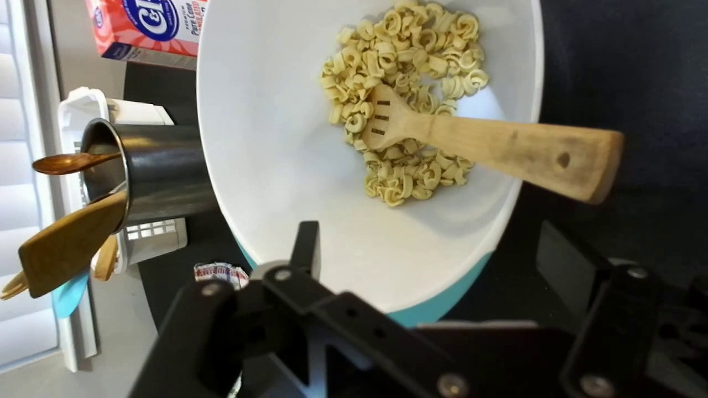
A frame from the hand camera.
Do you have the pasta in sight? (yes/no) yes
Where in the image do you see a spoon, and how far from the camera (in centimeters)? [498, 142], 19.2 centimeters
